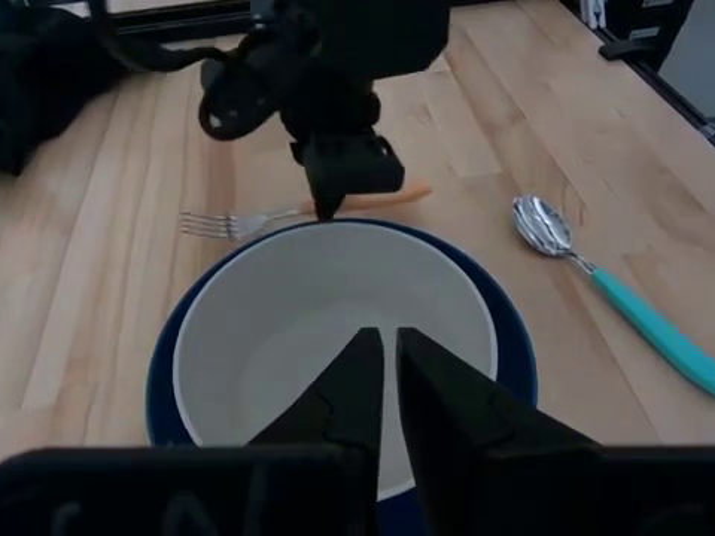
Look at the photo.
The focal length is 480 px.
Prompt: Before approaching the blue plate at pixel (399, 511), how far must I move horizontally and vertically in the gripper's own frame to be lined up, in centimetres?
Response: 1.1 centimetres right, then 10.5 centimetres down

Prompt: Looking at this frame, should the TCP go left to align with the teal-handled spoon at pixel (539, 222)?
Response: No

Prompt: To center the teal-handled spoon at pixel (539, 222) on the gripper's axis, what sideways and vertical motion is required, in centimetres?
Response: 13.1 centimetres right, then 3.2 centimetres down

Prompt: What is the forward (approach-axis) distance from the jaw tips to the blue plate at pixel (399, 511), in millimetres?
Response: About 57 millimetres

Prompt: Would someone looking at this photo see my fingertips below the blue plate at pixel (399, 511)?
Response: No

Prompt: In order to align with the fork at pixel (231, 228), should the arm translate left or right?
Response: Left

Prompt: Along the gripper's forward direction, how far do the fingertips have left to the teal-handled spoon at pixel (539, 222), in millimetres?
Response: About 255 millimetres

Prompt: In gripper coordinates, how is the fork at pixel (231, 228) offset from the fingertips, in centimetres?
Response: 10.8 centimetres left, then 4.5 centimetres down, then 28.7 centimetres forward

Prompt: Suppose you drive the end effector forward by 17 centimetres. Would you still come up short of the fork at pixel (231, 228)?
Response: Yes

